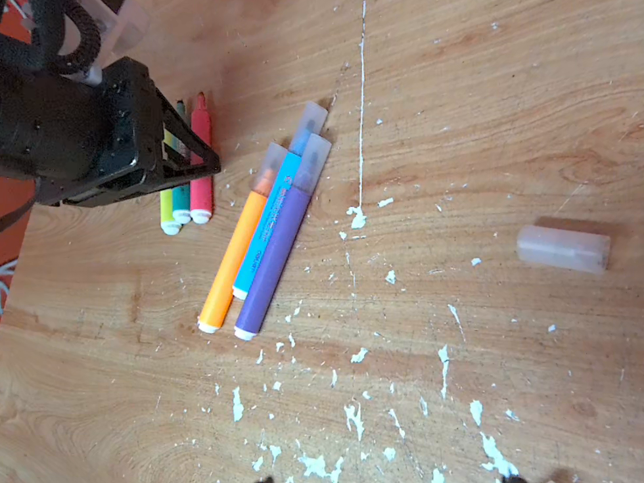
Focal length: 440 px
Tell which is farther away: the spot at pixel x=589, y=112 or the spot at pixel x=245, y=87.
Answer: spot at pixel x=245, y=87
How far would I have to move to get from the spot at pixel x=172, y=224 to the spot at pixel x=319, y=51 in a straight line? I need it in cm. Number only.
Answer: 17.8
Along the viewing direction, how far away is the spot at pixel x=319, y=51? I need it in cm. Number only.
Answer: 33.6
Checking: how far is the spot at pixel x=172, y=224 from my camera right now? I need it in cm. Number only.
Answer: 39.1
What's the depth to the spot at pixel x=596, y=194? I need it in cm. Number only.
Answer: 18.0
If I'm looking through this camera, how far away is the spot at pixel x=549, y=118? I need it in cm. Number only.
Answer: 20.3
depth from camera for the spot at pixel x=550, y=290
I need it in cm. Number only.
Answer: 18.4
